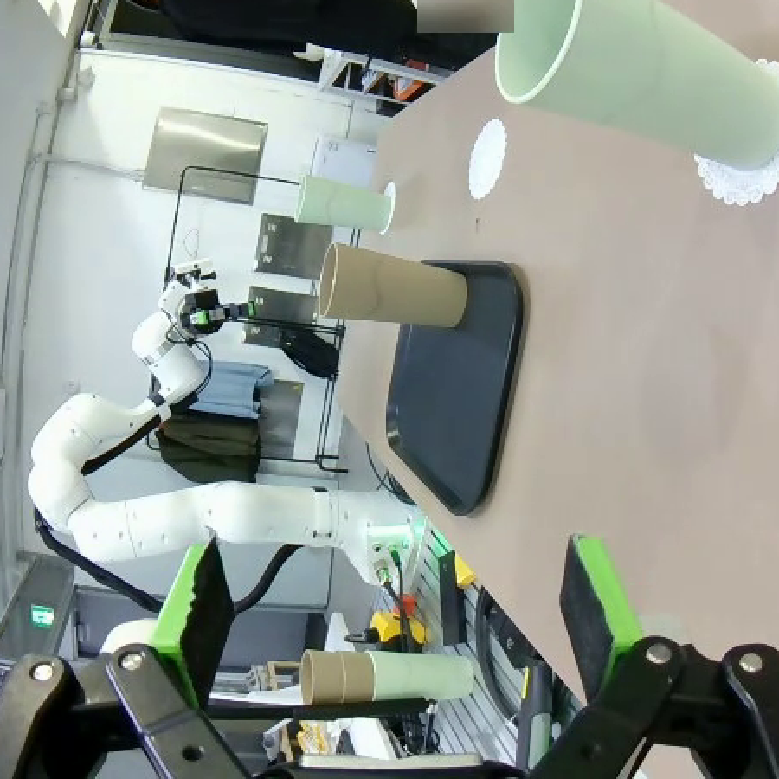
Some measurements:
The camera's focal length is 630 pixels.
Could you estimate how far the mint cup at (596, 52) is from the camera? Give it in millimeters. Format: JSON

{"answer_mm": 241}

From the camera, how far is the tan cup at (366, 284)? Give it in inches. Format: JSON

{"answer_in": 26.0}

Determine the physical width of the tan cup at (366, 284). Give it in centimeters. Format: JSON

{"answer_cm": 6.9}

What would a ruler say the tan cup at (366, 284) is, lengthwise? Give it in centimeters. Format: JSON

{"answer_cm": 17.1}

